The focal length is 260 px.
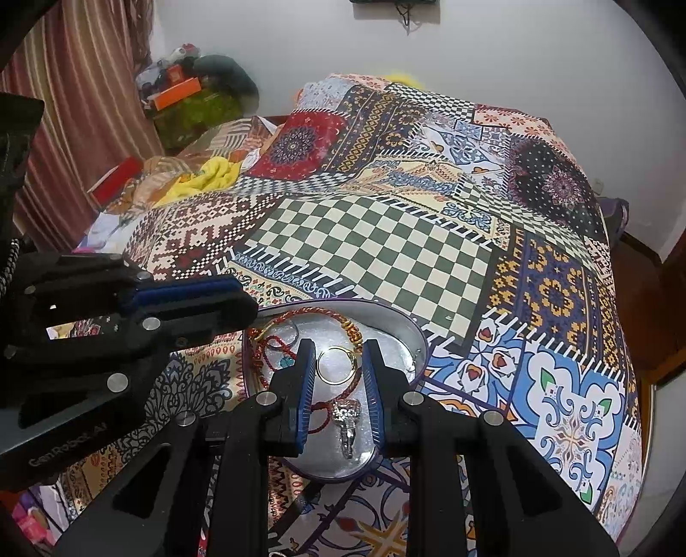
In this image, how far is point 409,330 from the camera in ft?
0.46

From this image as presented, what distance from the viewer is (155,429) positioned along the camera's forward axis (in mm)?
136

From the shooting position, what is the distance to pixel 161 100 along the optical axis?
0.96 metres

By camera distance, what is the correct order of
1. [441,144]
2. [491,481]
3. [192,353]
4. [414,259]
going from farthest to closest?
[441,144] > [414,259] > [192,353] > [491,481]

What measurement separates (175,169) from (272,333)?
3.048 feet

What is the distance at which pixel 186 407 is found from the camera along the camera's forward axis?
0.470 ft

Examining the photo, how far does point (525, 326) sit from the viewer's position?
16.3cm

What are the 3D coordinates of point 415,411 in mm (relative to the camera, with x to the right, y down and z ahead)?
(25, 39, 71)

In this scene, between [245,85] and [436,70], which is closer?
[436,70]

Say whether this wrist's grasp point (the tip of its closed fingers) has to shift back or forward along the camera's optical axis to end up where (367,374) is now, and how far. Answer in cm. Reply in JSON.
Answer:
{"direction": "back", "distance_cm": 2.8}

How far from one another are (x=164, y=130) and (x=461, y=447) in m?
1.91

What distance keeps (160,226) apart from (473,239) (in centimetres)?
34.0

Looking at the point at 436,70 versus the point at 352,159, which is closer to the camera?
the point at 352,159

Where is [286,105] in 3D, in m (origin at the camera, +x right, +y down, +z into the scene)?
(-0.295, -1.104, 1.353)

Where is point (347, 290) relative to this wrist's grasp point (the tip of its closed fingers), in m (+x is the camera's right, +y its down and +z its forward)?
(0.008, -0.031, 0.060)

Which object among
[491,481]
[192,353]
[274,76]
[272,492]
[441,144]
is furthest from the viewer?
[274,76]

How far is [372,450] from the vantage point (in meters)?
0.10

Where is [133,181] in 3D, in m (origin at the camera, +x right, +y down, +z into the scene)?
(-0.744, -0.377, 0.721)

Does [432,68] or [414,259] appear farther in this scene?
[432,68]

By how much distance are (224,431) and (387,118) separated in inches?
23.08

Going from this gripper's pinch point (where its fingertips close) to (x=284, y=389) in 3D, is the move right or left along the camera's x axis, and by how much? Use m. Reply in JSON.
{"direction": "left", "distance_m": 0.018}

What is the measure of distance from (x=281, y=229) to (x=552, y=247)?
0.914 ft

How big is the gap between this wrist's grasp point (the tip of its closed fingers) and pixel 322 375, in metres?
0.01

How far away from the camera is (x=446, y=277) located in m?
0.19

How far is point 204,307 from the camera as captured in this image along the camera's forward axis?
9.5 cm

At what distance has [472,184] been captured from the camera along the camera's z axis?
336 mm

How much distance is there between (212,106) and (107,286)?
5.383ft
